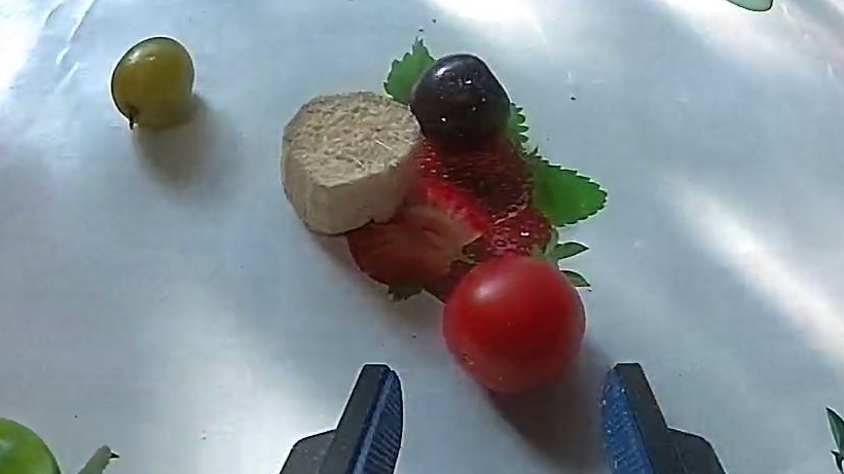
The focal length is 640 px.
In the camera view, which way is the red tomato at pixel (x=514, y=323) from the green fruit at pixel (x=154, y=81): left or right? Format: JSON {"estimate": "right"}
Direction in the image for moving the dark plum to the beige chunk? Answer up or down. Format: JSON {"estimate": "down"}
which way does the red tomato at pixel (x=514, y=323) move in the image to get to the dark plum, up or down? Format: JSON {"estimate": "up"}
